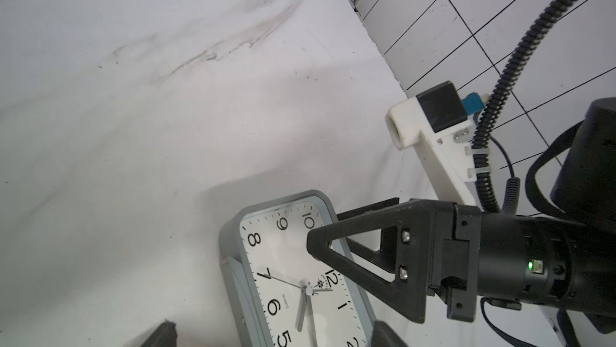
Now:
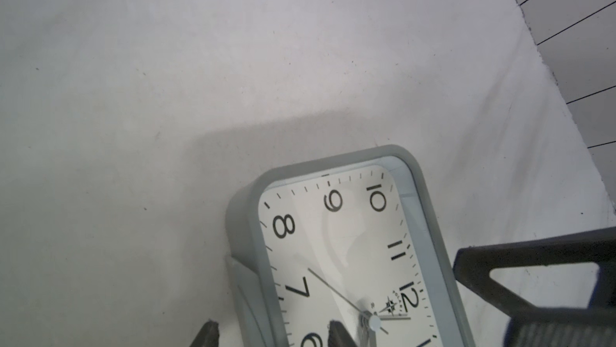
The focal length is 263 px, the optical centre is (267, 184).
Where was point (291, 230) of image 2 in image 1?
[258, 242]
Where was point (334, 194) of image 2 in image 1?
[282, 220]
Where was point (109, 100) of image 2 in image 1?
[148, 173]
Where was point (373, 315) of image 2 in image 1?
[308, 287]
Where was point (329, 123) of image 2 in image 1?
[279, 177]
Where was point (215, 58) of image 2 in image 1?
[207, 143]
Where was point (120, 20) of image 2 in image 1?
[152, 127]
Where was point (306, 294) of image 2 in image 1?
[269, 277]
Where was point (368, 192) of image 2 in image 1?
[303, 217]
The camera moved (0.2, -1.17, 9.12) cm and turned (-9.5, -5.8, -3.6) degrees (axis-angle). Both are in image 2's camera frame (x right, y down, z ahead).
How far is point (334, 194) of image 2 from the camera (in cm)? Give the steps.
In image 1: (282, 220)
Lens distortion: small
With the camera's turn undone = (282, 220) rotated by (9.5, 5.8, 3.6) degrees = (308, 178)
Parallax in x = 308 - 334 = -26 px
Pixels from centre = 308 - 267 = 41 px
Depth = (focal length * move right - pixels from centre * move ahead) / parallax = (263 * 0.2 - 41 * 9.12) / (-26) = (52.6 - 373.92) / (-26) = -321.32 / (-26) = 12.4 cm
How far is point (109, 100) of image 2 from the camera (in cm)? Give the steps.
In image 1: (148, 173)
Lens distortion: small
With the camera's turn undone = (148, 173) rotated by (9.5, 5.8, 3.6) degrees = (179, 123)
Parallax in x = 179 - 109 = 70 px
Pixels from centre = 179 - 267 = -88 px
Depth = (focal length * move right - pixels from centre * move ahead) / parallax = (263 * 0.2 - (-88) * 9.12) / 70 = (52.6 - (-802.56)) / 70 = 855.16 / 70 = 12.2 cm
